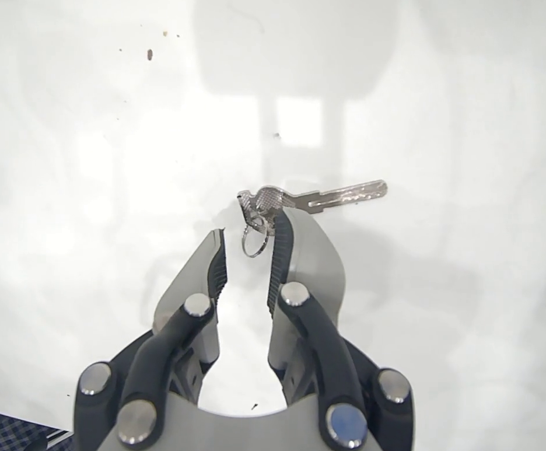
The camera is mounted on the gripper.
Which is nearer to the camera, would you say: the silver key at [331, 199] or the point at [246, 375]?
silver key at [331, 199]

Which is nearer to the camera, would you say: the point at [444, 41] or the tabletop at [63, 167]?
point at [444, 41]

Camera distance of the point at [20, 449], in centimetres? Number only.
53.0

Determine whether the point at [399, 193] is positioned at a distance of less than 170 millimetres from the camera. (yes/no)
yes

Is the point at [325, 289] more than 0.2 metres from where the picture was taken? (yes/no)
no

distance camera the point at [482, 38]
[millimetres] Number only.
101

